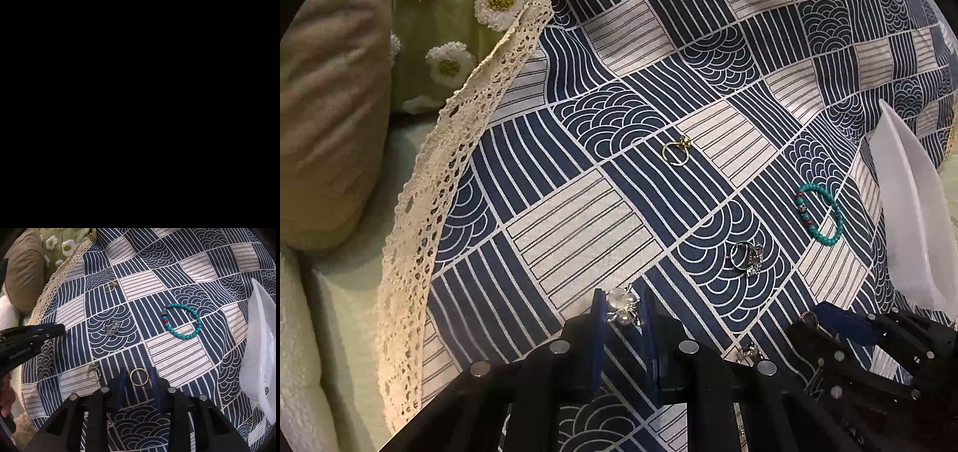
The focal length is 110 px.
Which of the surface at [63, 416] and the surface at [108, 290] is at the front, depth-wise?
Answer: The surface at [63, 416]
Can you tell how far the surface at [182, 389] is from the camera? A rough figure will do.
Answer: Approx. 4 in
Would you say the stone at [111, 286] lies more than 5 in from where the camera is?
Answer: Yes
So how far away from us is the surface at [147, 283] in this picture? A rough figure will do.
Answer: Approx. 7 in
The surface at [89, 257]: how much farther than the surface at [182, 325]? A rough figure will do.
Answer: Approx. 2 in
